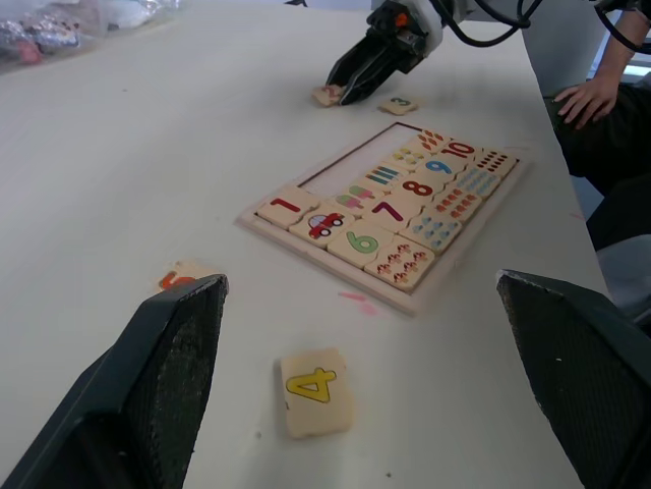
<question>In this picture, how far from the camera is the point at (557, 230)?</question>
<answer>26.4 centimeters</answer>
<question>Estimate the distance from the camera to the point at (185, 269).</question>
<answer>22.3 centimeters</answer>
<question>Give me the depth of the point at (201, 373).</question>
<answer>8.4 centimeters</answer>
<question>Distance of the point at (333, 326) from the lens?</question>
<answer>19.8 centimeters</answer>
